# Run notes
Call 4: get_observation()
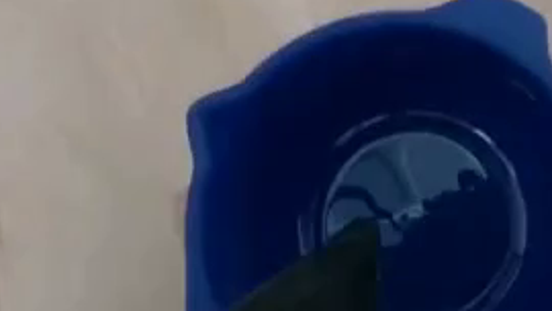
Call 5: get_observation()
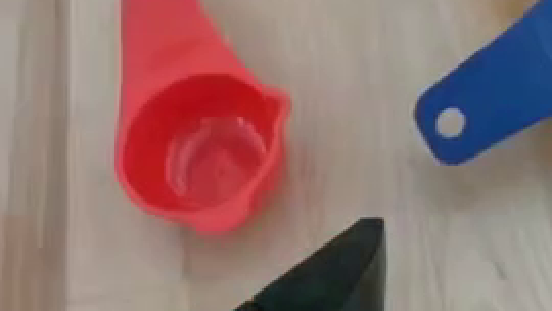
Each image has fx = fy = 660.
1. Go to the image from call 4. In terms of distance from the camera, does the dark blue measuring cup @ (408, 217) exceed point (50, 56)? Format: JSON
{"result": false}
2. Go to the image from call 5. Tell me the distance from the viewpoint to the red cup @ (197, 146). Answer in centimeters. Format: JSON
{"result_cm": 27.1}
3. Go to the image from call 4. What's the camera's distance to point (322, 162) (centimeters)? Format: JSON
{"result_cm": 14.4}
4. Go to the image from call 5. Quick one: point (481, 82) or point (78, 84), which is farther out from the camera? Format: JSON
{"result": "point (78, 84)"}
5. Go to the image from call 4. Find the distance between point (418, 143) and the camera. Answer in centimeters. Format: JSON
{"result_cm": 14.4}
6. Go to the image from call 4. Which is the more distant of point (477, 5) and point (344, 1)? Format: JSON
{"result": "point (344, 1)"}
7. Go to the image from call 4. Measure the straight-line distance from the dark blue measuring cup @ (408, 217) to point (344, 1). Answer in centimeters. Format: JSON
{"result_cm": 6.0}
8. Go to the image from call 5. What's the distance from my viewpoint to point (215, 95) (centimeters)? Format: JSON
{"result_cm": 26.3}
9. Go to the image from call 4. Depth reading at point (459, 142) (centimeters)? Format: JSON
{"result_cm": 14.1}
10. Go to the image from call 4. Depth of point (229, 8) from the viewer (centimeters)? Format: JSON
{"result_cm": 17.7}
